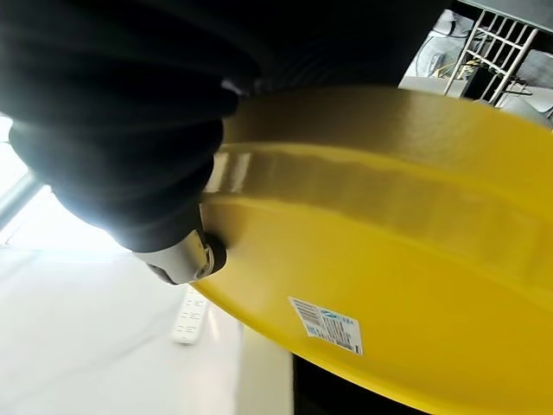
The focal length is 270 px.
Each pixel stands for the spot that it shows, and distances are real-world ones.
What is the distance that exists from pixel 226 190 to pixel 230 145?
1.3 centimetres

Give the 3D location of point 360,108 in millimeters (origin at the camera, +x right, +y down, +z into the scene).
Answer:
(24, -28, 66)

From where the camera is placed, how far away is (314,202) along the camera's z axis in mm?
63

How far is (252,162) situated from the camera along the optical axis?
0.074 meters

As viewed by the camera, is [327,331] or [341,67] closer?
[341,67]

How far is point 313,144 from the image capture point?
6.5cm

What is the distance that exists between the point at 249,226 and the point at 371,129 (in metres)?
0.056

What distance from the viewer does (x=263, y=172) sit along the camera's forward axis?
71mm

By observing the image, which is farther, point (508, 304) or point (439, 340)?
point (439, 340)

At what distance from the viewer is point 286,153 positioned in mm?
69

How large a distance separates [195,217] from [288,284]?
0.226 ft

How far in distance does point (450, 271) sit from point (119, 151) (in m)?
0.097

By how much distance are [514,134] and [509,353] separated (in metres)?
0.106

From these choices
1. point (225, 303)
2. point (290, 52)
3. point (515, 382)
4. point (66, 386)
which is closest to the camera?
point (290, 52)

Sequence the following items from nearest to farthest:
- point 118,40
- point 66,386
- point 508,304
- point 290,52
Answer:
point 118,40, point 290,52, point 508,304, point 66,386

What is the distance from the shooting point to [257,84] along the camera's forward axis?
2.85 inches

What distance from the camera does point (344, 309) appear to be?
134 mm

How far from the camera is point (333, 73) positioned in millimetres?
71

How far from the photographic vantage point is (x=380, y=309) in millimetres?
124

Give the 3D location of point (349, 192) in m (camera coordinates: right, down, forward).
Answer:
(0.019, -0.007, 0.060)

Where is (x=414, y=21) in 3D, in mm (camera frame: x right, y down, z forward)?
(35, -47, 63)

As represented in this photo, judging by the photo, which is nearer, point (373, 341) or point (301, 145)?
point (301, 145)

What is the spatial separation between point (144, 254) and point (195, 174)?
0.032 meters
